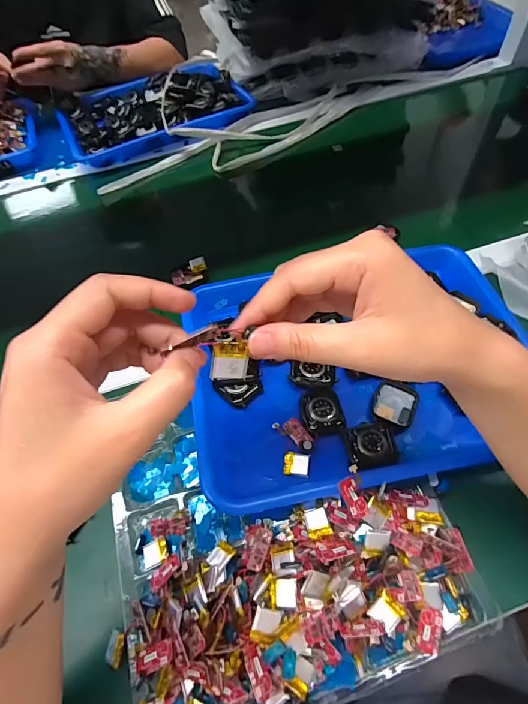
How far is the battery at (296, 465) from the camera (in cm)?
32.5
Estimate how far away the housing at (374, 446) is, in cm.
33.3
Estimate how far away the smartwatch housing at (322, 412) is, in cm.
34.9
